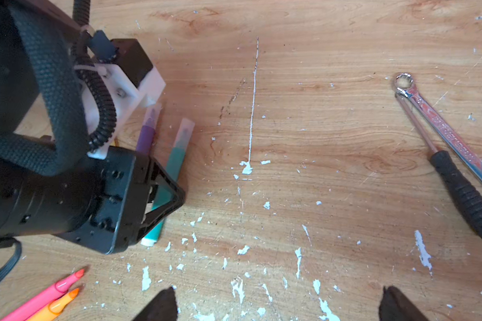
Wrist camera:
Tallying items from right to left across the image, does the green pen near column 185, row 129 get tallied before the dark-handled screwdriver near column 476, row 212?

No

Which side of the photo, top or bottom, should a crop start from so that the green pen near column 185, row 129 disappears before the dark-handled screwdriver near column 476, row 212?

Top

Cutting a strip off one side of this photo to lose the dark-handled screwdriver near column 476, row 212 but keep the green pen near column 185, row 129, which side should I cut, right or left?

Right

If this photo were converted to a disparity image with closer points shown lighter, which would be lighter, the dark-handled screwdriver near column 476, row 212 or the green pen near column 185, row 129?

The dark-handled screwdriver

